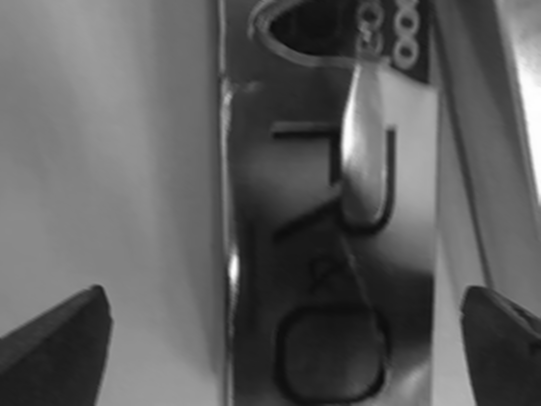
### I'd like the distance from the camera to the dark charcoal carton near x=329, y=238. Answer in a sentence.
The dark charcoal carton near x=329, y=238 has a depth from the camera of 13.8 cm.

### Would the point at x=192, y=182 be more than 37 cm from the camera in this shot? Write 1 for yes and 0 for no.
0

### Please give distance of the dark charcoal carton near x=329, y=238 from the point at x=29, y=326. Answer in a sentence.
The 3D distance between the dark charcoal carton near x=329, y=238 and the point at x=29, y=326 comes to 6.0 cm.

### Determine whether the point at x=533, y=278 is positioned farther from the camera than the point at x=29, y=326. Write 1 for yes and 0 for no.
1

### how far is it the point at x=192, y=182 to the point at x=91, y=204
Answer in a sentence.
In the real scene, the point at x=192, y=182 and the point at x=91, y=204 are separated by 2.7 cm, point to point.

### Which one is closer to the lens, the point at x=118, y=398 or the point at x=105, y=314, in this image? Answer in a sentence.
Between the point at x=118, y=398 and the point at x=105, y=314, the one that comes first in depth is the point at x=105, y=314.

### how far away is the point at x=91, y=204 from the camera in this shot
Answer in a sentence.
The point at x=91, y=204 lies at roughly 17.5 cm from the camera.

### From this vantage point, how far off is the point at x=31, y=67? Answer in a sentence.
The range from the camera to the point at x=31, y=67 is 16.9 cm.

